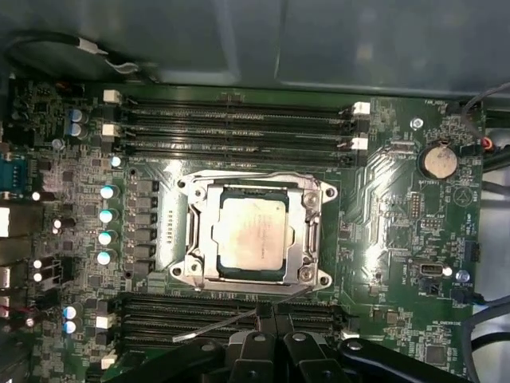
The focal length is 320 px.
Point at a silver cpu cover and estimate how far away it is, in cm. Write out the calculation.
Pixel: (253, 223)
Edges: (187, 227), (319, 235)
Size in the image = √((319 - 187)² + (235 - 227)²) = 132 px
Actual size ≈ 8.2 cm
Distance from the camera = focal length × actual size / size in the image = 320 × 8.2 / 132 = 19.9 cm
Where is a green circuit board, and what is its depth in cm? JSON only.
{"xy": [397, 221], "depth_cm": 20.0}
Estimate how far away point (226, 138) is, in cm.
19.8
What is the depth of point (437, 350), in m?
0.200
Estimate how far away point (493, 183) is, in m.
0.211
